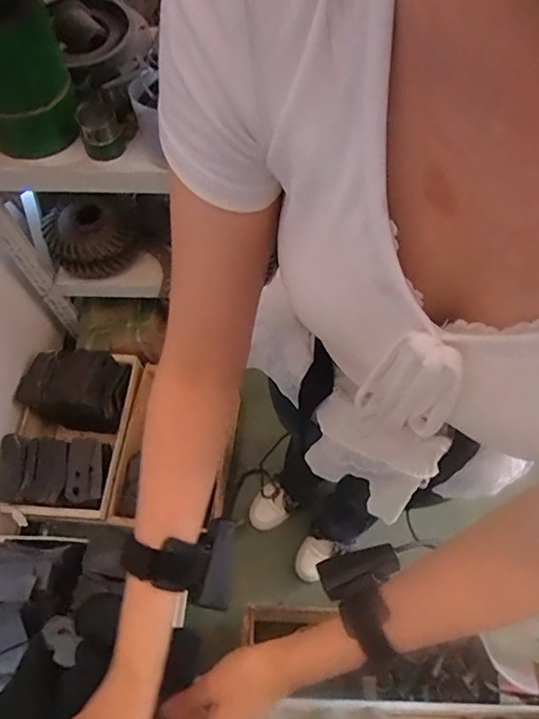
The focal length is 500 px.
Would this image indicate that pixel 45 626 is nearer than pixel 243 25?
No

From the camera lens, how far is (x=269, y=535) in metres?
1.26

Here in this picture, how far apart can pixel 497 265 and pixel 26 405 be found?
113.9cm

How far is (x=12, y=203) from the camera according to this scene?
103.5 cm

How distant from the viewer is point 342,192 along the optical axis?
216mm

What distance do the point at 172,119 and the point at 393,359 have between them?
0.16 meters

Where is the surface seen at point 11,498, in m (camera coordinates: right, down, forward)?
(-0.537, 0.289, 1.036)

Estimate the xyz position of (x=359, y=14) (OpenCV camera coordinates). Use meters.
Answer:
(0.031, -0.119, 0.173)

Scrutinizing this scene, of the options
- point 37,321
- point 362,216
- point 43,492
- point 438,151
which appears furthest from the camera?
point 37,321

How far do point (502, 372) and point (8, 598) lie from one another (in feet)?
3.11

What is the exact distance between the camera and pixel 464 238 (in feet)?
0.68

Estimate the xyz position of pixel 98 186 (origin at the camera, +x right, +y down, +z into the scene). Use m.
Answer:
(-0.293, -0.296, 0.855)

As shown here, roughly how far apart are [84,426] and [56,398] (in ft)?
0.33

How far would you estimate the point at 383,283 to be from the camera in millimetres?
234

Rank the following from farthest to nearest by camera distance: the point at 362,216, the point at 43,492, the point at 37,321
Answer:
the point at 37,321 → the point at 43,492 → the point at 362,216

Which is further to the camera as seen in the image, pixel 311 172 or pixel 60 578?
pixel 60 578

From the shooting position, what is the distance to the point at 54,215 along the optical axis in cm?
109.9

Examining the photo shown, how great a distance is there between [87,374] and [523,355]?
3.759 ft

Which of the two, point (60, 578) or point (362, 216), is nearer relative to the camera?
point (362, 216)

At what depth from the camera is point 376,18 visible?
0.559 ft

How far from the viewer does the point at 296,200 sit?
237 mm

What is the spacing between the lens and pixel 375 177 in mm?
204

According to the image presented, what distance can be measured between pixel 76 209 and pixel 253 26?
103.2 cm
